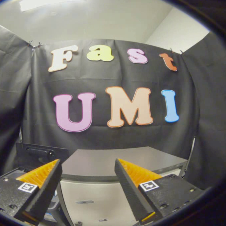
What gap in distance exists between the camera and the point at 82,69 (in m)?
0.753

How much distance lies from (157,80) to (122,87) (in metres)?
0.327

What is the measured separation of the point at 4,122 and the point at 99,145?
676 mm

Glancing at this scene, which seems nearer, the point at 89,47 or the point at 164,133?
the point at 164,133

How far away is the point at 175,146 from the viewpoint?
731 millimetres

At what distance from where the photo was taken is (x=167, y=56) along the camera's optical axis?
0.918 metres

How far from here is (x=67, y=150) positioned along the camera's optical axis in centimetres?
47.2

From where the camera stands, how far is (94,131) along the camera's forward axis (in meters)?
0.692

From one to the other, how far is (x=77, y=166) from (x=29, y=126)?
604 mm

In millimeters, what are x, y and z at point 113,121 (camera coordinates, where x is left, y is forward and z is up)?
(-1, 698, -61)

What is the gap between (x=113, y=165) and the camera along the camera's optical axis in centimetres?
29.1

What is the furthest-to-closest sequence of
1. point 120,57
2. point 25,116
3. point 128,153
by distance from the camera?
point 120,57, point 25,116, point 128,153

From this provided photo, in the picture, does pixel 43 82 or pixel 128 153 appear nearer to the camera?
pixel 128 153

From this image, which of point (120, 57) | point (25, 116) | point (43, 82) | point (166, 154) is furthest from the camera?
point (120, 57)

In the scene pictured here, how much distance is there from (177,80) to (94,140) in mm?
925

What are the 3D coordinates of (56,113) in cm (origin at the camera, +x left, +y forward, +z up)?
(40.3, 69.9, 0.2)

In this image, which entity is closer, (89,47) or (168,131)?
(168,131)

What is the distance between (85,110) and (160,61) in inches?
35.09

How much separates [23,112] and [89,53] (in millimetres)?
794

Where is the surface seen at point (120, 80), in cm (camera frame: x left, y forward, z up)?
(-6.0, 75.5, 26.1)

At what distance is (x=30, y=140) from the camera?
588mm

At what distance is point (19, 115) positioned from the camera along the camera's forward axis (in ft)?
1.897

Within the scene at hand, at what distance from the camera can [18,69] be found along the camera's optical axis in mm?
562
